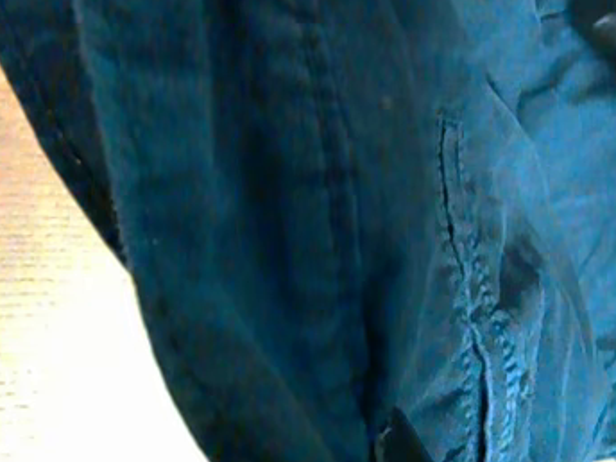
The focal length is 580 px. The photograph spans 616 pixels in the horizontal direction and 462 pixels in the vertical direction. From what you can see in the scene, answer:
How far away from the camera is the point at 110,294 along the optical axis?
0.244 meters

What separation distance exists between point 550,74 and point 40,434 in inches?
10.45

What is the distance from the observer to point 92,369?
247mm

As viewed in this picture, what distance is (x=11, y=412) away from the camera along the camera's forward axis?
245 millimetres

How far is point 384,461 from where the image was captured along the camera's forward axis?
0.240 ft

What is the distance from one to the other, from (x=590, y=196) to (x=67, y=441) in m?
0.251

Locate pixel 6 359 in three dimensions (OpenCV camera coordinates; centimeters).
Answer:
(-12.0, 5.1, 24.2)

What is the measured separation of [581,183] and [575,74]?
0.160 feet

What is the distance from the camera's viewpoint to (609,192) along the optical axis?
0.256 m

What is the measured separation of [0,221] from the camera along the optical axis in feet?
0.771

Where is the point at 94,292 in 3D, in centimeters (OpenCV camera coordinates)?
(-8.6, 2.5, 24.3)

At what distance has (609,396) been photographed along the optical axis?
10.71 inches

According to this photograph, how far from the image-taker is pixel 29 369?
9.59 inches

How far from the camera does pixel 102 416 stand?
9.84 inches

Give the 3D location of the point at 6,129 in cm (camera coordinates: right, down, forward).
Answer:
(-11.5, -3.9, 23.1)
